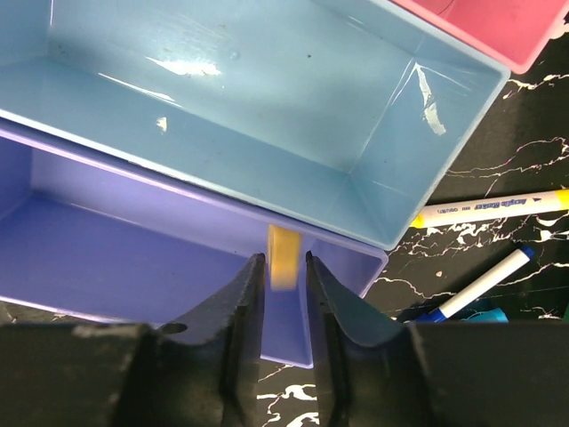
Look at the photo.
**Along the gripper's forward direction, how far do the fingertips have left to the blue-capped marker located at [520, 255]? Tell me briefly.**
2 inches from the fingertips.

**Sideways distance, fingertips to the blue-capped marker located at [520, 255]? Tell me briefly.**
About 6 inches right.

